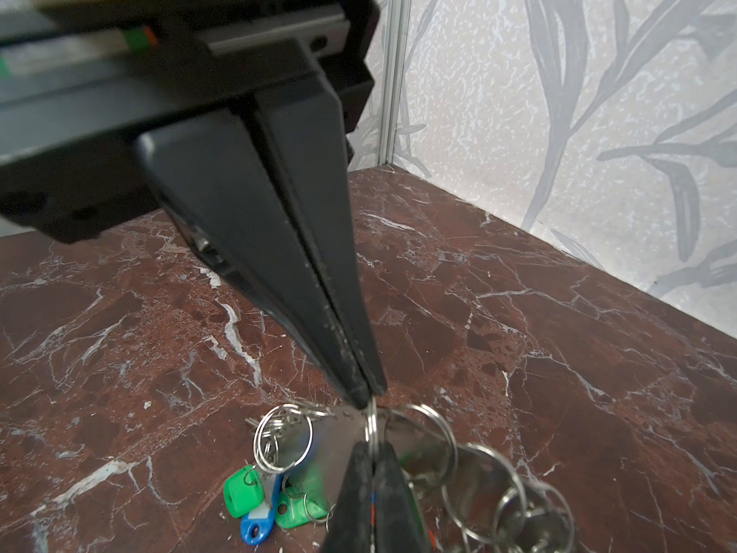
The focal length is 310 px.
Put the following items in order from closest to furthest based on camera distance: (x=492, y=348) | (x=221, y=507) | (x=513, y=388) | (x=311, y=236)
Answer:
1. (x=311, y=236)
2. (x=221, y=507)
3. (x=513, y=388)
4. (x=492, y=348)

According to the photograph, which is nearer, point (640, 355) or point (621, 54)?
point (640, 355)

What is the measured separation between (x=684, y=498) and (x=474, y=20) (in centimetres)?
65.7

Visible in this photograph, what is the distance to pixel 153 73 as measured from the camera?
0.206 ft

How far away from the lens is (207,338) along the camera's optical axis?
0.306 meters

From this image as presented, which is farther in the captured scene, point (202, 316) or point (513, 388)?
point (202, 316)

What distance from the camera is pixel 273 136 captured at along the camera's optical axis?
0.070 metres

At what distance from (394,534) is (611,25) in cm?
59.0

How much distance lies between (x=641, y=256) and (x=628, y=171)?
0.116 metres

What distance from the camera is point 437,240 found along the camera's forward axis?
486mm

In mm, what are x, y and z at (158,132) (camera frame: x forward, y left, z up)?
(61, 41, 26)

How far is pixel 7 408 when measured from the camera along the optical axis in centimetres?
24.0

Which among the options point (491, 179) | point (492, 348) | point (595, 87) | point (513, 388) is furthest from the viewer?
point (491, 179)

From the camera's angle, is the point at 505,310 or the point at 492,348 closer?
the point at 492,348

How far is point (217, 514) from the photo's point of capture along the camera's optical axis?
199mm

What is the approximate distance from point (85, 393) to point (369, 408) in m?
0.285

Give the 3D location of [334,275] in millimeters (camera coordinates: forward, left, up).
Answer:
(80, 9, 0)

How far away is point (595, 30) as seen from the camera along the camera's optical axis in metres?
0.424

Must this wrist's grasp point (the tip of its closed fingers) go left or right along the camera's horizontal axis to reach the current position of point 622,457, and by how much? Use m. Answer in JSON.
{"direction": "right", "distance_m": 0.203}

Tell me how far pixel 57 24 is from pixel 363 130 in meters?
0.749

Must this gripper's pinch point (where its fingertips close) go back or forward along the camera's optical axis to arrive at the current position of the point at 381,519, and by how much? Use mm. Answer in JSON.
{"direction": "back", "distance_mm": 29}

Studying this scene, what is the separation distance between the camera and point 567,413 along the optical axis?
27.4 centimetres

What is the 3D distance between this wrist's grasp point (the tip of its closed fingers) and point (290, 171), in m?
0.079

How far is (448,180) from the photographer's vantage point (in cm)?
68.4

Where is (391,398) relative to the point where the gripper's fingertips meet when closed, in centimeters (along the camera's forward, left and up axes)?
(17.7, -2.1, -4.8)

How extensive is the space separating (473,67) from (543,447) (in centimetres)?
58.6

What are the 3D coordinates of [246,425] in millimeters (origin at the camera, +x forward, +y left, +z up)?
(244, 96, -110)
